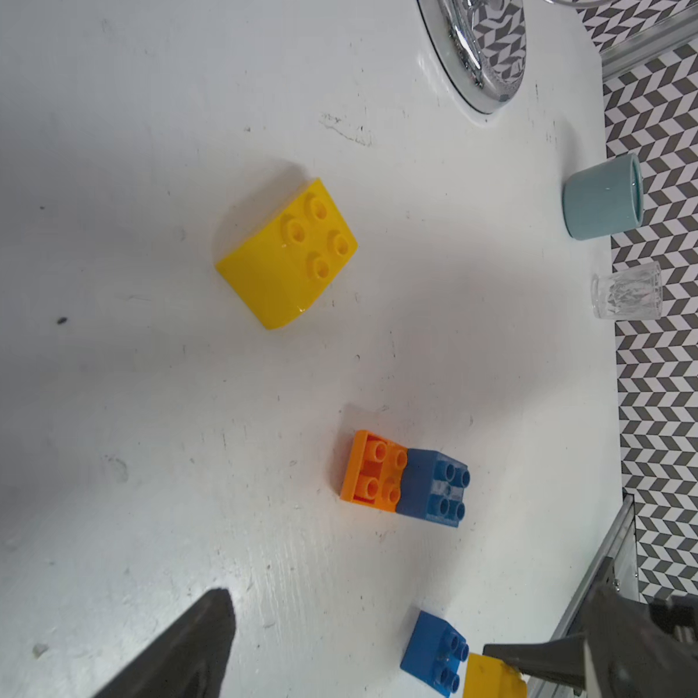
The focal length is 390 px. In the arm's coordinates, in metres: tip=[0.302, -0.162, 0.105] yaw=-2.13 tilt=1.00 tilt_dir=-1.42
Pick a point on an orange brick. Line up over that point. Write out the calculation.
Orange brick: pixel (371, 470)
Going straight down, the gripper lands at: (213, 528)
Gap right in the image ≈ 0.071 m
Gap up in the image ≈ 0.015 m
Image right, in the arm's axes = (cos(yaw), sin(yaw)) = (cos(-2.13), sin(-2.13)) = (-0.531, -0.848)
Image up, in the arm's axes = (-sin(yaw), cos(yaw)) = (0.848, -0.531)
Move = gap right × image right + gap up × image up = 0.071 × (-0.531, -0.848) + 0.015 × (0.848, -0.531) = (-0.025, -0.068) m
Goal = tip + move = (0.302, -0.162) + (-0.025, -0.068) = (0.277, -0.230) m
Length of the move = √((-0.025)² + (-0.068)²) = 0.072 m
Already lined up (within 0.02 m)? 0.072 ≥ 0.02, so no
